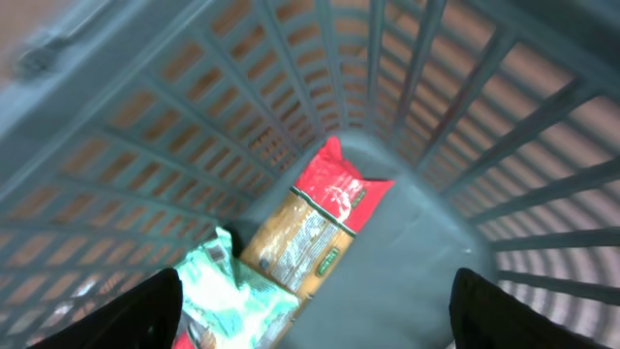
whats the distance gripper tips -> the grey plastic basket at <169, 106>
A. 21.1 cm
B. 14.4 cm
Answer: B
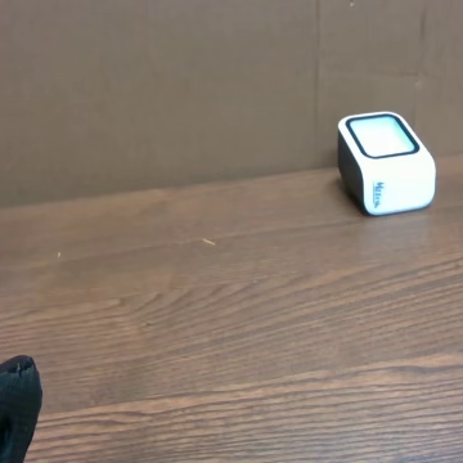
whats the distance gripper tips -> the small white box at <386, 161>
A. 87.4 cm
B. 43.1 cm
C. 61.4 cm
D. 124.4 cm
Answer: B
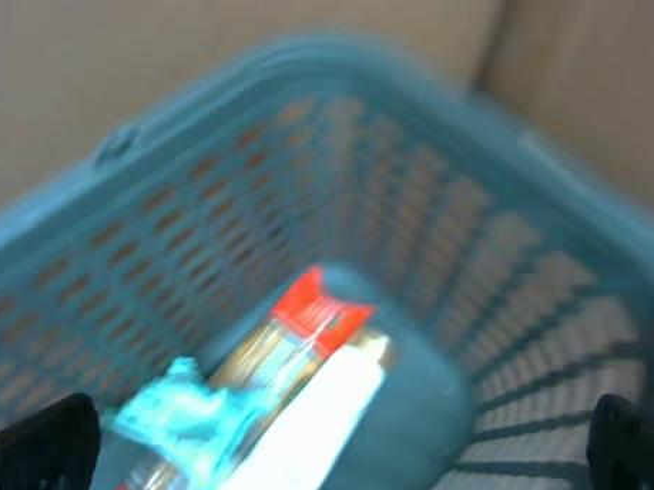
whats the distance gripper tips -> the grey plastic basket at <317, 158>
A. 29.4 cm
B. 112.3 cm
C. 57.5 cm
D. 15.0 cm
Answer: A
